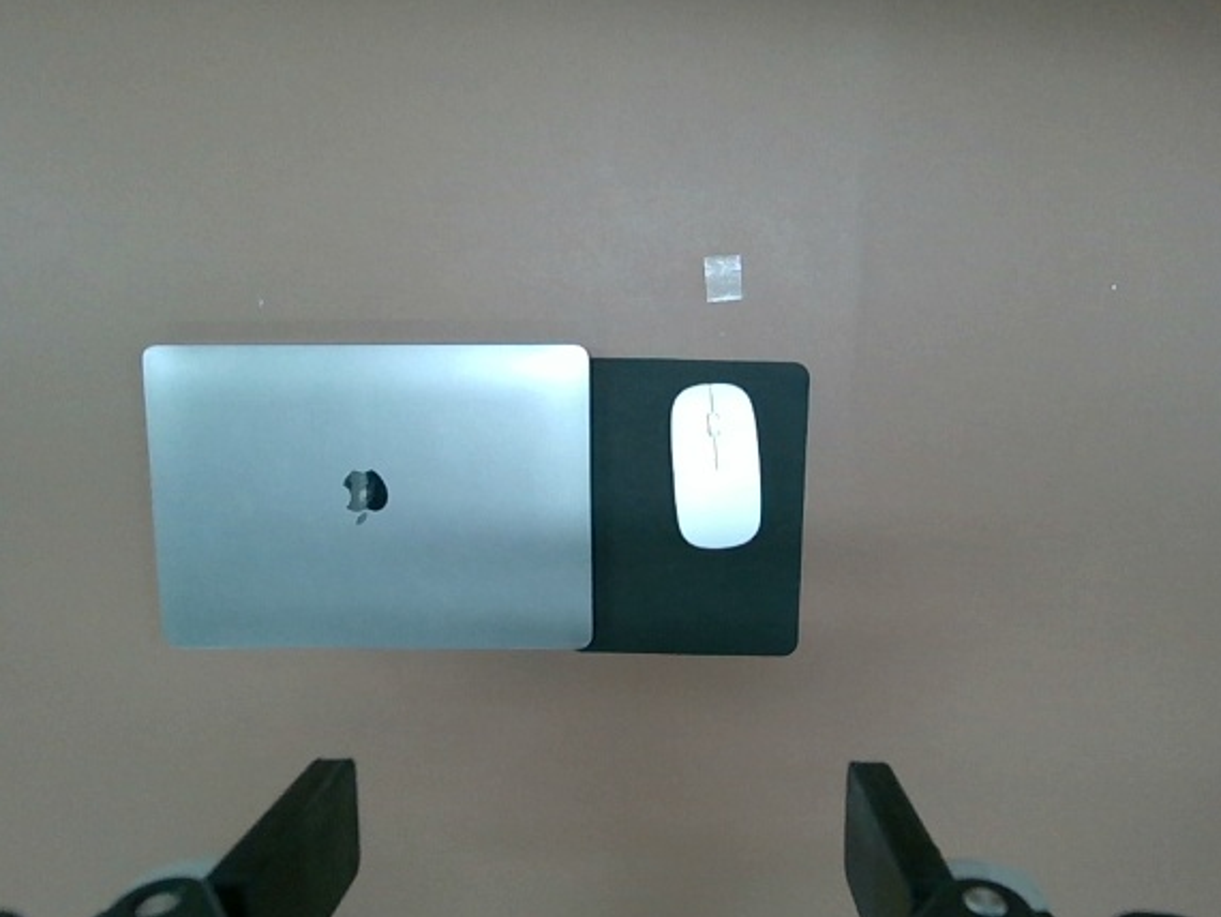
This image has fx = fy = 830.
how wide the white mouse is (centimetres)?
roughly 6.0 cm
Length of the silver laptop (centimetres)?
roughly 30.2 cm
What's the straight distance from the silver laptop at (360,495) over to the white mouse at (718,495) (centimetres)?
roughly 24.4 cm
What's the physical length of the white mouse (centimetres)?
roughly 11.4 cm
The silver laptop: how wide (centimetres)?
roughly 20.8 cm
